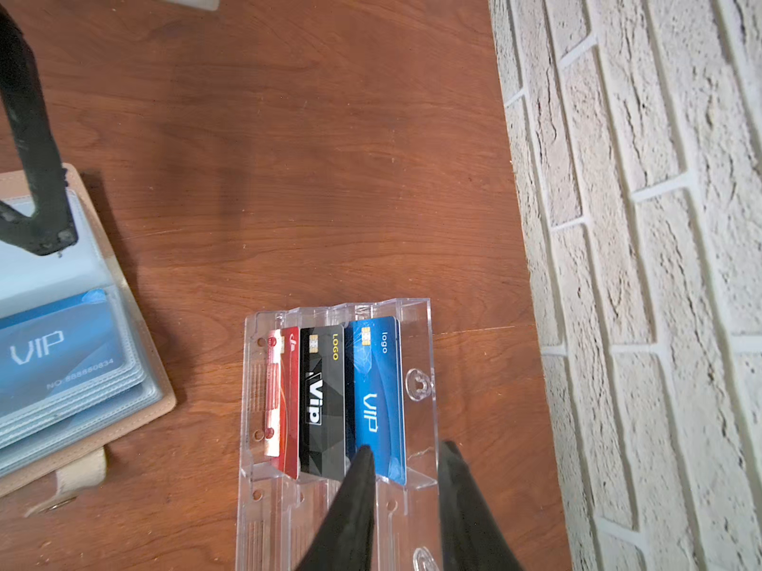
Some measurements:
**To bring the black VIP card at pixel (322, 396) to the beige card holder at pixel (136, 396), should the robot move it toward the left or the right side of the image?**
left

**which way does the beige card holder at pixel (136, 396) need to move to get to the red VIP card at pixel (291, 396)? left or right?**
right

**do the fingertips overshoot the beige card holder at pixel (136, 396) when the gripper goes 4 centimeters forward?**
no

